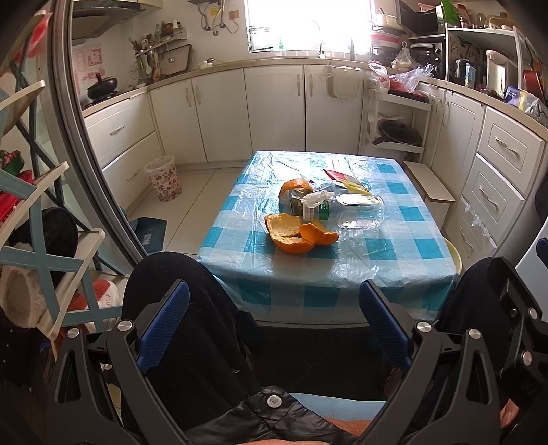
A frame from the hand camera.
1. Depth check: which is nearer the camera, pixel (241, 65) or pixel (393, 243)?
pixel (393, 243)
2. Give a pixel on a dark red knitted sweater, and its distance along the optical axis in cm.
I can't find the dark red knitted sweater in this picture.
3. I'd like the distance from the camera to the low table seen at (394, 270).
about 30.6 cm
